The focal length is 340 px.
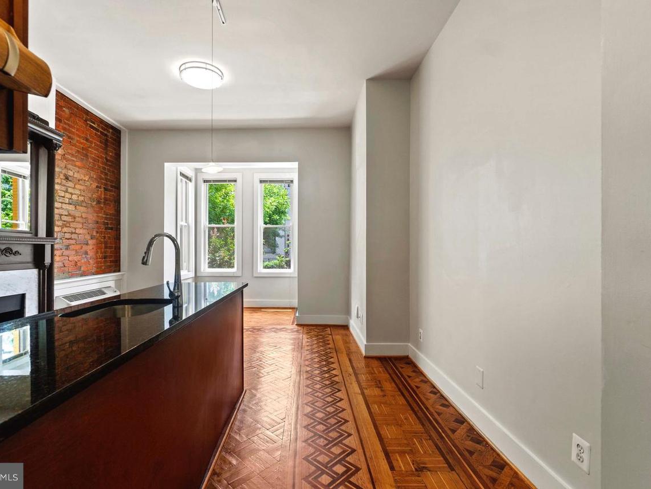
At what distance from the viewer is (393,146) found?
371cm

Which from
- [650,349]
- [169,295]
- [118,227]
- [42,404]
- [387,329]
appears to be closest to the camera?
[42,404]

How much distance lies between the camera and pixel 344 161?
5.19m

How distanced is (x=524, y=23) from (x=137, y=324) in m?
2.34

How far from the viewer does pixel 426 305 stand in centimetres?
327

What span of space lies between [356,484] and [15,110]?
1.96m

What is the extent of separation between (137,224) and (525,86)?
519 centimetres

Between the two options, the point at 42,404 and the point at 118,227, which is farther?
the point at 118,227

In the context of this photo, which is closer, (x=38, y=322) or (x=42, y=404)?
(x=42, y=404)

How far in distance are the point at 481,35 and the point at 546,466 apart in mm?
2496

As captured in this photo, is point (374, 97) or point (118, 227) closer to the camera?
point (374, 97)

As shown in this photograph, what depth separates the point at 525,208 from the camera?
182 cm

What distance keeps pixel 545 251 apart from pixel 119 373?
6.00ft

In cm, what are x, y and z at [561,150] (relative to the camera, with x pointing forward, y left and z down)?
(157, -106, -42)

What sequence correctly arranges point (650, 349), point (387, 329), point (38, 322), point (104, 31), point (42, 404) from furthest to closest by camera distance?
1. point (387, 329)
2. point (104, 31)
3. point (38, 322)
4. point (650, 349)
5. point (42, 404)

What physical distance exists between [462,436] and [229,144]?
15.5ft

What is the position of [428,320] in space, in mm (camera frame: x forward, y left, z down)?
(3203, -954, 706)

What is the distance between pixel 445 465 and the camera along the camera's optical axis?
184 centimetres

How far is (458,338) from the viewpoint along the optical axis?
254 centimetres

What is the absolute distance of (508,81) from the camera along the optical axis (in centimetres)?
197

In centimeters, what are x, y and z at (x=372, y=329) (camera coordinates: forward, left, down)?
(370, -50, 92)

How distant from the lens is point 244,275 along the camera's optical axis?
653 cm

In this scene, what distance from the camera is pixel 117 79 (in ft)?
11.8
